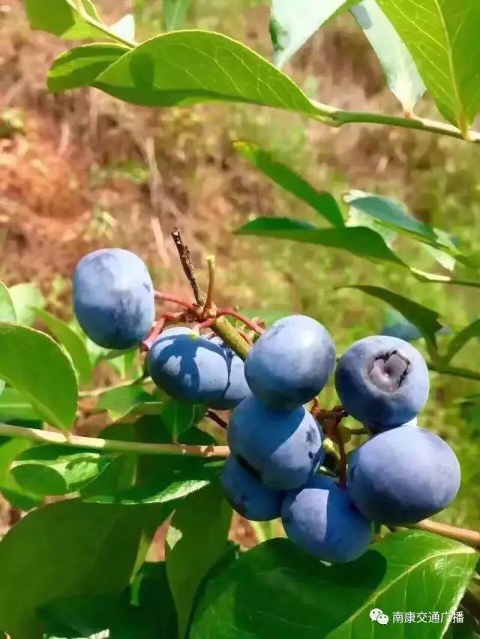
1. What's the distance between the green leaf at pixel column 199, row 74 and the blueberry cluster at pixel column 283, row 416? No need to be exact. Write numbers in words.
Two inches
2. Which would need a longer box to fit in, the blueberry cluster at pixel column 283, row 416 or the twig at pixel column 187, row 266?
The blueberry cluster
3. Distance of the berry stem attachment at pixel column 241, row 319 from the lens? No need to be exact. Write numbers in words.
Seven inches
